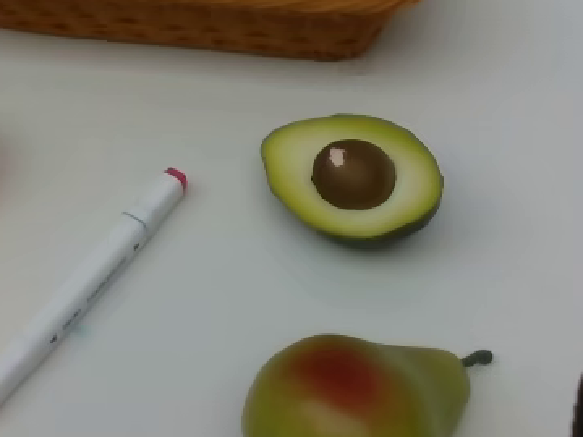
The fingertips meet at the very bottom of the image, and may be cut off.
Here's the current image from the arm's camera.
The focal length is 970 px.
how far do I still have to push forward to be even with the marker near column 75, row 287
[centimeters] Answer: Around 28.5 cm to go.
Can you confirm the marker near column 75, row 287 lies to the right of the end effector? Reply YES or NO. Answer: NO
